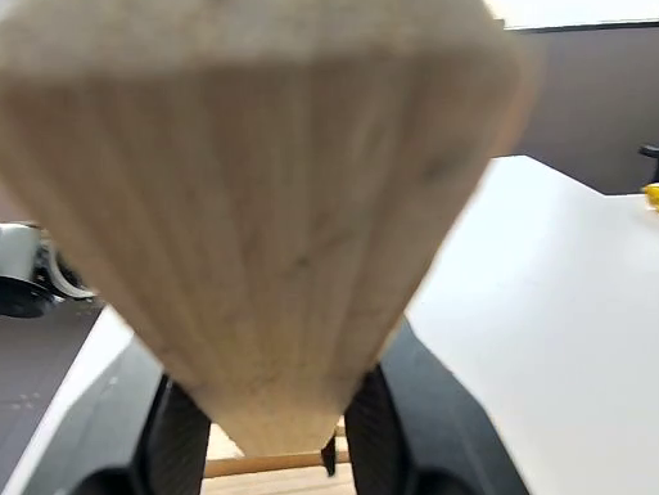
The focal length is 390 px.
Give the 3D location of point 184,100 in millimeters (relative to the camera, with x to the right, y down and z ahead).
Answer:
(-12, -12, 31)

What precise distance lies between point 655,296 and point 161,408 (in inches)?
22.29

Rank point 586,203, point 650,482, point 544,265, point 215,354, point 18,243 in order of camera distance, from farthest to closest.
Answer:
point 586,203
point 544,265
point 18,243
point 650,482
point 215,354

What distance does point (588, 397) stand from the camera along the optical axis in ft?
1.137

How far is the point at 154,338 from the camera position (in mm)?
55

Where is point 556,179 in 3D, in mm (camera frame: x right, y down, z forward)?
(430, -127, 805)

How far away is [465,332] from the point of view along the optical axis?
423mm

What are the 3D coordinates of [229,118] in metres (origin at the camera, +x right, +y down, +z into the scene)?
(-0.009, -0.011, 0.033)

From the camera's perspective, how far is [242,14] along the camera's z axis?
1.29 inches

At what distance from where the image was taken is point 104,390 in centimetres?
6.0

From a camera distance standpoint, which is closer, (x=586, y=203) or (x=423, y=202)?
(x=423, y=202)

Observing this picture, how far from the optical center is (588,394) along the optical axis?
351 millimetres

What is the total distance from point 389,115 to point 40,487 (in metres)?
0.063

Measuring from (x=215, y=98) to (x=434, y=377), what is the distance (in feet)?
0.184

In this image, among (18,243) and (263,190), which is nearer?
(263,190)

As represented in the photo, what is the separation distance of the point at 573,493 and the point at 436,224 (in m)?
0.327

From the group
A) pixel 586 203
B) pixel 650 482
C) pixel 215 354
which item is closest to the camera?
pixel 215 354

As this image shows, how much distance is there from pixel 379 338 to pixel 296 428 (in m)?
0.039

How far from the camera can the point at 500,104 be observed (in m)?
0.036

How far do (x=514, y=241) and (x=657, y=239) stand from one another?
7.20 inches

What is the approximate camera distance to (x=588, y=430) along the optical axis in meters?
0.319

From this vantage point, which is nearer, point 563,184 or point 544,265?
point 544,265

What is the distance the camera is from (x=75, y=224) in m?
0.038
